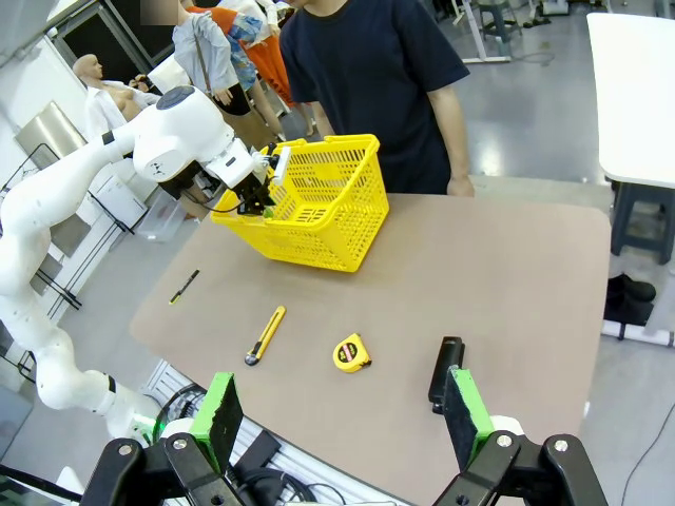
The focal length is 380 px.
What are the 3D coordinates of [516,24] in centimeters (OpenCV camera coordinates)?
(180.8, -240.2, 305.4)

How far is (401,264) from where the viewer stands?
757 mm

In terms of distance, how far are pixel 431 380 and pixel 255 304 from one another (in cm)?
45.8

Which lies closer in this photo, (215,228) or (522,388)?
(522,388)

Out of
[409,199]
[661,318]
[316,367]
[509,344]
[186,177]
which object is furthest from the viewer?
[186,177]

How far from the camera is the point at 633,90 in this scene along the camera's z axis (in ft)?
2.532

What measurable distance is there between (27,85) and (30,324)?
371.1 centimetres

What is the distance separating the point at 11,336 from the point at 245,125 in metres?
3.318

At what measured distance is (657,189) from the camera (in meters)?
1.071

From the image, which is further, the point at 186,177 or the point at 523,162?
the point at 186,177

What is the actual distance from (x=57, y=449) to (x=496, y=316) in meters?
3.227

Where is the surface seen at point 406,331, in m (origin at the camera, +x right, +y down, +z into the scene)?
(0.121, 0.121, 0.657)

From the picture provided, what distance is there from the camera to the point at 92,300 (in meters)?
3.294

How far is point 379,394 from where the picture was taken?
0.605 m

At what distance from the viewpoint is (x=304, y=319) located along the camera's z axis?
78.1 centimetres

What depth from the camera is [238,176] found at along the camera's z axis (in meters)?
0.635

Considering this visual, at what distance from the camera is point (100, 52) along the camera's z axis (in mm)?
3188

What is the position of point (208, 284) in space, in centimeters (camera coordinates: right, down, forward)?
(-35.6, 6.0, 101.8)

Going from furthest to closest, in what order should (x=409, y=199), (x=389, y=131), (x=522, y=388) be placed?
(x=389, y=131), (x=409, y=199), (x=522, y=388)

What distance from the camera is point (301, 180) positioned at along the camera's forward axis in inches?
37.46

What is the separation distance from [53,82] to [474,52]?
4285 mm

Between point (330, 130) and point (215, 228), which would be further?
point (215, 228)

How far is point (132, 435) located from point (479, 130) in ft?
8.337
